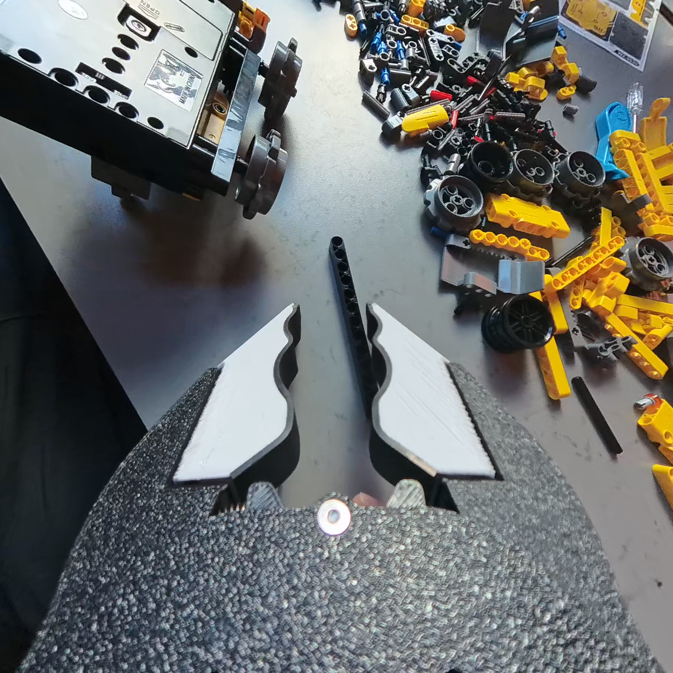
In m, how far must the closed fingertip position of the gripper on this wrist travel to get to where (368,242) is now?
0.052

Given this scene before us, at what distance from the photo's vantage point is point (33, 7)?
3.46 inches

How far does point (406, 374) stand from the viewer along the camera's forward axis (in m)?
0.091

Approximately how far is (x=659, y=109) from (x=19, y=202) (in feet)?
1.443

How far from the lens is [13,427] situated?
19.2 centimetres

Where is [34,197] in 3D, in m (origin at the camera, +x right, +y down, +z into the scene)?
(-0.156, -0.072, 0.146)

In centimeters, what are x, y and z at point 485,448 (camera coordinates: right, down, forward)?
(3.6, 2.7, 6.9)

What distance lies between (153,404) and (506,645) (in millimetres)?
145

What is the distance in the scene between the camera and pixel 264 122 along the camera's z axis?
180 mm

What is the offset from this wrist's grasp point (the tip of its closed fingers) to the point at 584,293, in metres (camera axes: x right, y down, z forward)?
(0.161, -0.014, 0.030)

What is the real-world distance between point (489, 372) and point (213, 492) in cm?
15.7

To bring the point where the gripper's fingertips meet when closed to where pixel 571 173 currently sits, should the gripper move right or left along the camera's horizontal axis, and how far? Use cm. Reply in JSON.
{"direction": "right", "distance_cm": 16.1}

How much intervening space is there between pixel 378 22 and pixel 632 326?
0.926ft

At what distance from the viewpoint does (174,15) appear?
0.118m

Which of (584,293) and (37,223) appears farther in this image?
(584,293)

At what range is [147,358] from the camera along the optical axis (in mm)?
137

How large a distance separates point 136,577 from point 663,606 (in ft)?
0.827

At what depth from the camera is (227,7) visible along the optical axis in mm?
141

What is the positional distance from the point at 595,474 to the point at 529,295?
10.9cm

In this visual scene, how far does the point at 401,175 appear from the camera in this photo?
0.189 metres

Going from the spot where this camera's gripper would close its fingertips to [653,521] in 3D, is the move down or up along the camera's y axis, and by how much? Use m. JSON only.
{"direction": "down", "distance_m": 0.118}

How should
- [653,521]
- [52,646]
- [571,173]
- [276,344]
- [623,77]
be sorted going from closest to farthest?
1. [52,646]
2. [276,344]
3. [653,521]
4. [571,173]
5. [623,77]

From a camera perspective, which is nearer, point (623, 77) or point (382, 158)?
point (382, 158)

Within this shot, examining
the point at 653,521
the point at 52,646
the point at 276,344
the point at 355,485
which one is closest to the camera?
the point at 52,646

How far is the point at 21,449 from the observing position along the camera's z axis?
18.9 cm

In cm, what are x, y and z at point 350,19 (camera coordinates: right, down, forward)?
(1.1, -23.7, 21.1)

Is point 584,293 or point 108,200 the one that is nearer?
point 108,200
